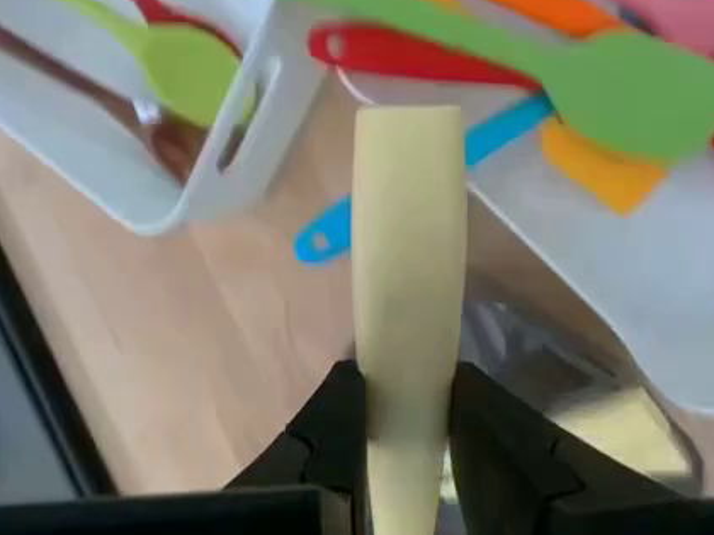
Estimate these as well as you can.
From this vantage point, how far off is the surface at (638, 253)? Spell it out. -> two hundred forty-five millimetres
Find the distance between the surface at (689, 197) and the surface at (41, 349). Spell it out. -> four hundred fourteen millimetres
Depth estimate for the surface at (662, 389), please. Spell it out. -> one hundred eighty-three millimetres
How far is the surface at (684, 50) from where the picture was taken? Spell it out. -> one hundred ninety millimetres
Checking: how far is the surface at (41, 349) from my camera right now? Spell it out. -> three hundred ninety-five millimetres
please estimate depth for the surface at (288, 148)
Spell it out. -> three hundred four millimetres
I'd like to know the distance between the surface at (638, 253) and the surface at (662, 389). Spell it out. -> eighty-two millimetres
